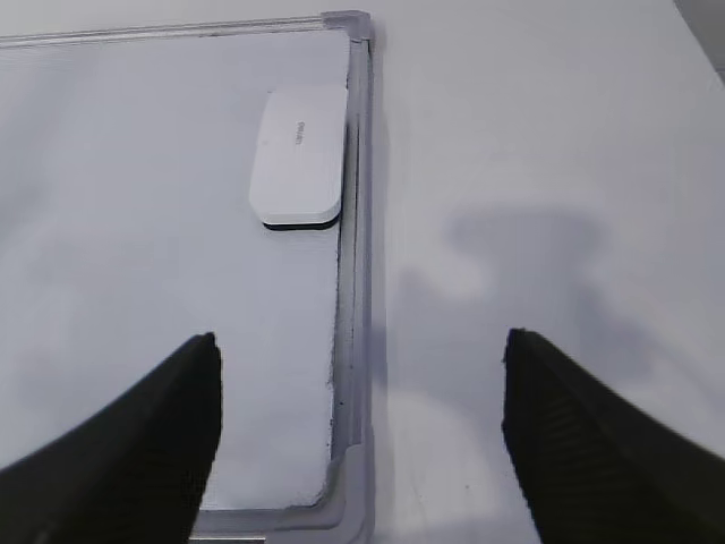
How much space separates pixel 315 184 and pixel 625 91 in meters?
0.267

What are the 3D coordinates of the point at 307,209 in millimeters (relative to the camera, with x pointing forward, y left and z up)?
(365, 38, 28)

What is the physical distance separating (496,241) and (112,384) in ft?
0.824

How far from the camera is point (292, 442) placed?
29.2 cm

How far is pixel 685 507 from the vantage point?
6.3cm

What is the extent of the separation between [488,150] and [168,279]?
0.248m

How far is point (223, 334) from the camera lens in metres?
0.334

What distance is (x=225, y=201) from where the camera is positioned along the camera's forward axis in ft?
1.310

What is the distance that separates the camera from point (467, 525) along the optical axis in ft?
0.890

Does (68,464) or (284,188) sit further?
(284,188)

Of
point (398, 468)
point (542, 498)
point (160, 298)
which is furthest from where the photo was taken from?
point (160, 298)

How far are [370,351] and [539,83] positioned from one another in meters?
0.278

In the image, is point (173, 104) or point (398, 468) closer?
point (398, 468)

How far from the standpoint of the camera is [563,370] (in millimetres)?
97

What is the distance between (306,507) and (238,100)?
32.6 centimetres

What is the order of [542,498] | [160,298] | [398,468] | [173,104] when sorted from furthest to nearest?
[173,104]
[160,298]
[398,468]
[542,498]

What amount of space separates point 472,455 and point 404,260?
0.421 feet

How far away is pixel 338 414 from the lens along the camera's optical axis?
0.296 m

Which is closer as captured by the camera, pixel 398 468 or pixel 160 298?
pixel 398 468

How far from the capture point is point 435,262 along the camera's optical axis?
362mm

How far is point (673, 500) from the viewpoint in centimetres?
6.5

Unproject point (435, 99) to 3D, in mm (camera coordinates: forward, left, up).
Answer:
(458, -58, 125)

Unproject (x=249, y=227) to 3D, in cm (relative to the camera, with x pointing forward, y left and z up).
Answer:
(38.4, 8.0, 1.7)
